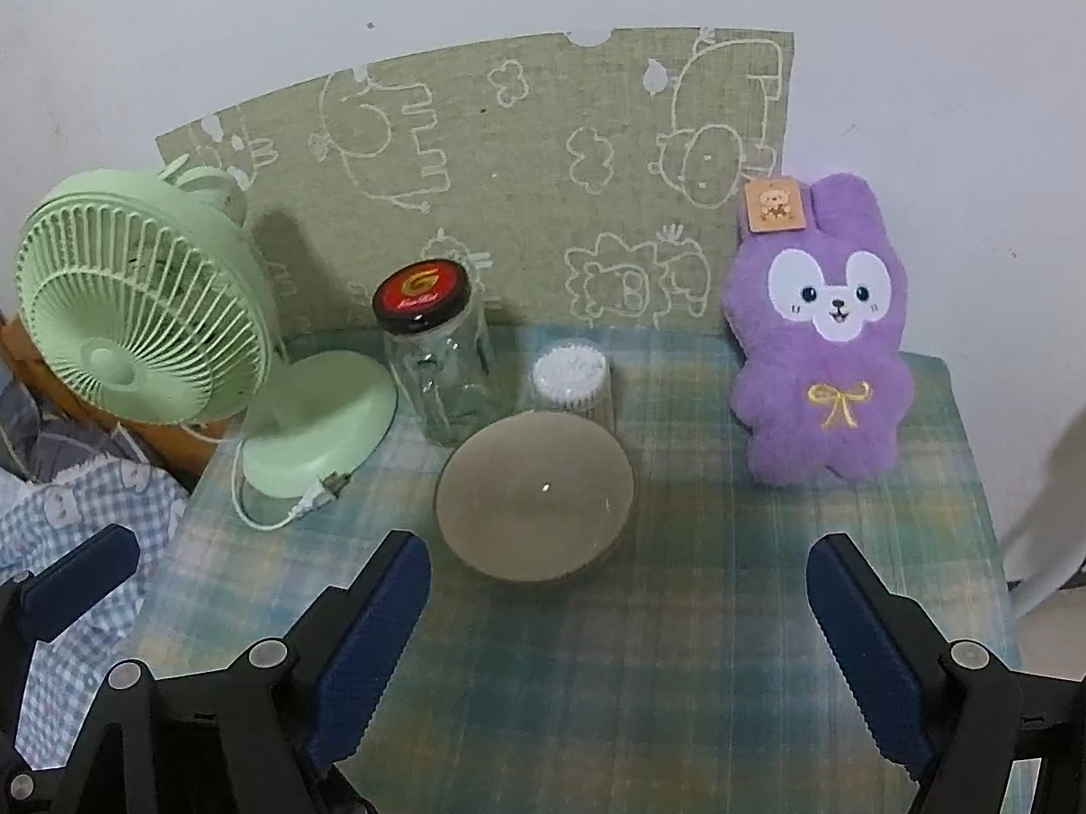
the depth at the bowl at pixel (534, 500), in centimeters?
approx. 37.0 cm
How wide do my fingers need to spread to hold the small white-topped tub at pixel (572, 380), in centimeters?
approx. 6.1 cm
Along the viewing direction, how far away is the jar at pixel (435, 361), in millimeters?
approx. 360 mm
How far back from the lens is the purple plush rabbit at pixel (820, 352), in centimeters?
approx. 34.4 cm
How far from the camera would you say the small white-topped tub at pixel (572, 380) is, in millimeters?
approx. 384 mm
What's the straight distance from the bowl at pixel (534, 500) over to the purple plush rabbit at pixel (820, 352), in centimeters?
approx. 21.5 cm
